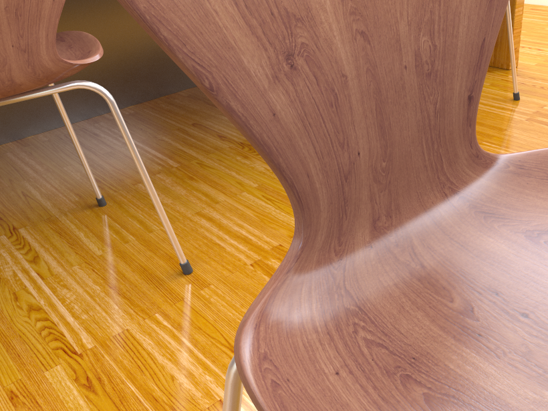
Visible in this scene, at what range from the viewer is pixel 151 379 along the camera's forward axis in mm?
847

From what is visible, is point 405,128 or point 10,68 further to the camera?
point 10,68

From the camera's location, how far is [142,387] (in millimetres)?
837

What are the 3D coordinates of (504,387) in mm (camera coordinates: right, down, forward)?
(119, 94, 305)

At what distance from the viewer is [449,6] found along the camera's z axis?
406 mm

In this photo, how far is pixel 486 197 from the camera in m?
0.45

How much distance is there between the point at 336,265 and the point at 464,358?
0.10 m

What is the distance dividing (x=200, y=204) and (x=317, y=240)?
934 millimetres

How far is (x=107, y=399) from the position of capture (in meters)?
0.82

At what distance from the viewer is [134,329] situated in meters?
0.95

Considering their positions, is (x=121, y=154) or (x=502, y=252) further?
(x=121, y=154)

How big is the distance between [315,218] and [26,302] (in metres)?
0.82

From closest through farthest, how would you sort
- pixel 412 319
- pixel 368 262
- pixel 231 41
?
pixel 231 41
pixel 412 319
pixel 368 262

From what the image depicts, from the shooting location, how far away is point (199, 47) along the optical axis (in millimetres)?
292

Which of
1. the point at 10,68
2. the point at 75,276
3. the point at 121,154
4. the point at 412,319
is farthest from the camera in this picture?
the point at 121,154

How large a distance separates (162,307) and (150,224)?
0.28m

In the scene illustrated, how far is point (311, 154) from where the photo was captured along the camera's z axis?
13.9 inches

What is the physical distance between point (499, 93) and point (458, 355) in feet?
5.12

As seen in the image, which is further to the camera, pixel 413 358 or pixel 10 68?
pixel 10 68

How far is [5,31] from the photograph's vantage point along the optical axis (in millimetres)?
774

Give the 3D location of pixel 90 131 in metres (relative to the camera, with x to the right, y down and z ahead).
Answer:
(-0.53, -0.21, 1.73)

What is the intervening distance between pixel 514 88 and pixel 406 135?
1.40m

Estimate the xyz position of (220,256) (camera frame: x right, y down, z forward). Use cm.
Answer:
(-10, 9, 110)
